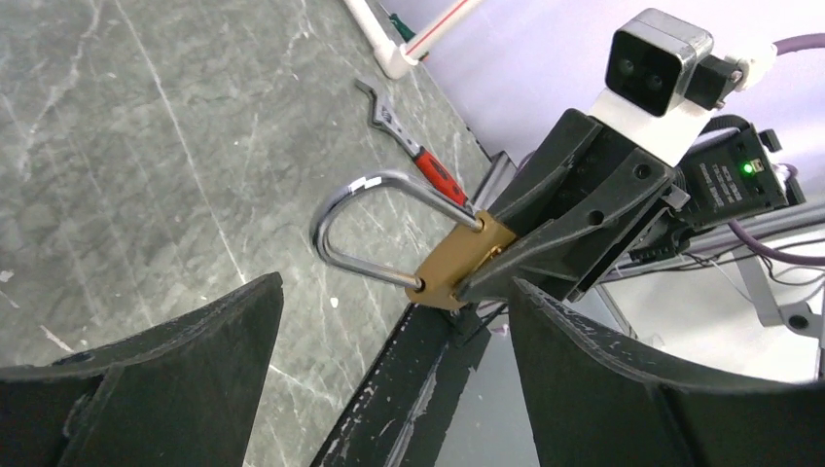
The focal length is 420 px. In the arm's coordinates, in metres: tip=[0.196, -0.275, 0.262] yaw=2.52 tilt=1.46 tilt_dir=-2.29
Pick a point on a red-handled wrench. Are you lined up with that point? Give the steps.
Red-handled wrench: pixel (382, 119)
Spot straight below the gripper: (179, 383)
Offset right in the image: about 0.147 m
Offset up in the image: about 0.348 m
Image right, in the arm's axes = (cos(yaw), sin(yaw)) = (cos(2.52), sin(2.52)) = (-0.813, 0.582)
Image up, in the arm's axes = (-sin(yaw), cos(yaw)) = (-0.582, -0.813)
Move = offset right * image right + offset up * image up = 0.147 * (-0.813, 0.582) + 0.348 * (-0.582, -0.813) = (-0.322, -0.197) m
New position = tip + move = (0.196, -0.275) + (-0.322, -0.197) = (-0.126, -0.472) m
Distance to move = sqrt((-0.322)^2 + (-0.197)^2) = 0.377 m
Lined up (within 0.02 m)? 0.377 >= 0.02, so no
